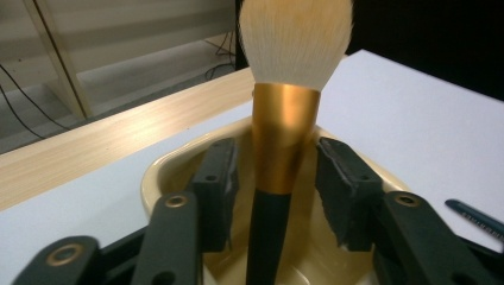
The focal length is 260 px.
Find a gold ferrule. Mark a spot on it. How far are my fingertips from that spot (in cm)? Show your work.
Where the fingertips would meet: pixel (274, 159), depth ≈ 11.4 cm
Gold ferrule: pixel (285, 103), depth ≈ 8.4 cm
Forward = object depth − fingertip depth = 8.4 − 11.4 = -3.0 cm
Right of the fingertips ≈ 0.1 cm
Down from the fingertips ≈ -2.0 cm
Total distance = √(forward² + right² + down²) = √((-3.0)² + 0.1² + (-2.0)²) = 3.6 cm
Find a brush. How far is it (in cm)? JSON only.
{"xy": [295, 30], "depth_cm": 7.9}
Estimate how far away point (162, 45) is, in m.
1.37
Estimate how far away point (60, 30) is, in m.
1.01
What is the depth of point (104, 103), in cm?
136.8
